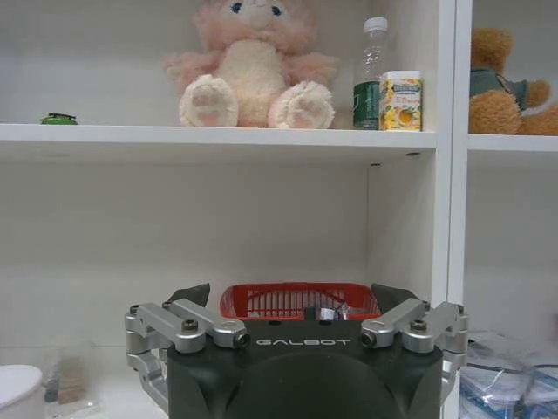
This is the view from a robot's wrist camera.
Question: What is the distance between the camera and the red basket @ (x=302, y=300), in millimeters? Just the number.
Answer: 615

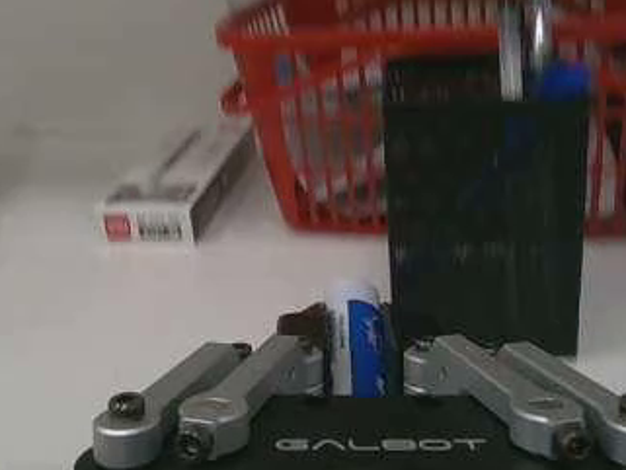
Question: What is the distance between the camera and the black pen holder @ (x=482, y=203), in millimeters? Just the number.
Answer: 277

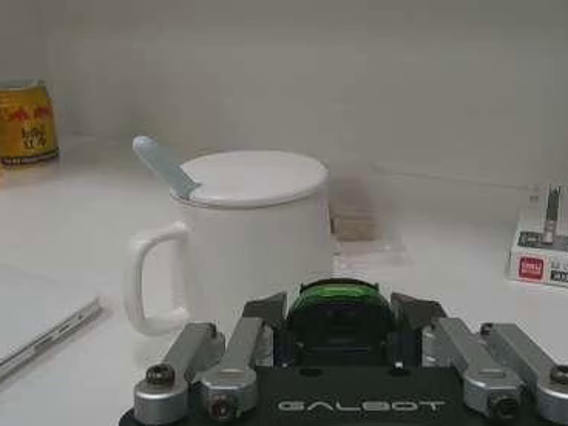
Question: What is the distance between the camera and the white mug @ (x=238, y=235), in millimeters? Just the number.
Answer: 297

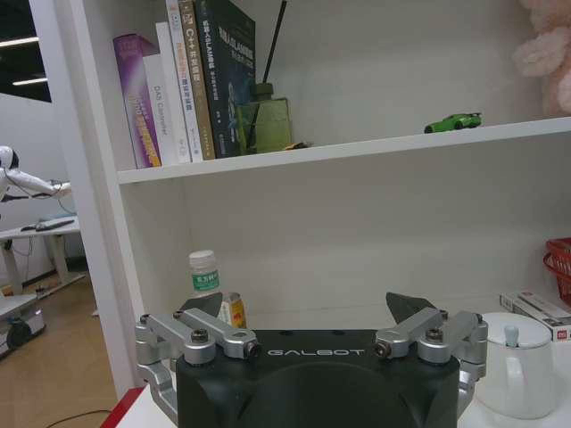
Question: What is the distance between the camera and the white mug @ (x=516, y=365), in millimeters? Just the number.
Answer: 400

